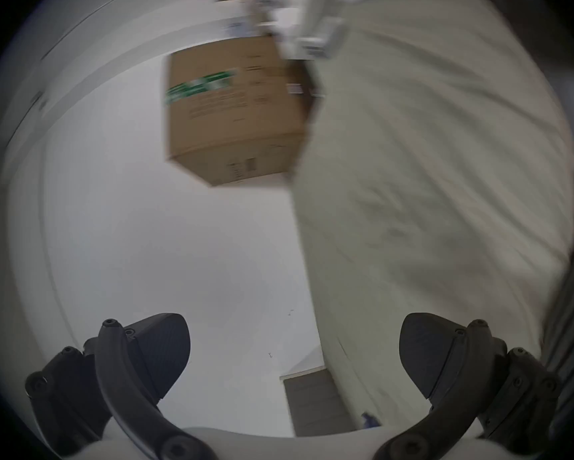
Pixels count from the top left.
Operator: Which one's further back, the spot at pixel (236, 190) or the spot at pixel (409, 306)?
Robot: spot at pixel (236, 190)
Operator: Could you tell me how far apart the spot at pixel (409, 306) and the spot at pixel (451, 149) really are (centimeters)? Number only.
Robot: 28.7
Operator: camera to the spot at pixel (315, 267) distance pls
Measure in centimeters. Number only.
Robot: 105.4
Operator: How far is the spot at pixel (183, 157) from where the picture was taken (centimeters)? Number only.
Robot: 56.9
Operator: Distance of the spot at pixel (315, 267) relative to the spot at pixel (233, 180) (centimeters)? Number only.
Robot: 71.1
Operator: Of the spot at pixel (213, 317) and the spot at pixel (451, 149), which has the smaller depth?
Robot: spot at pixel (451, 149)
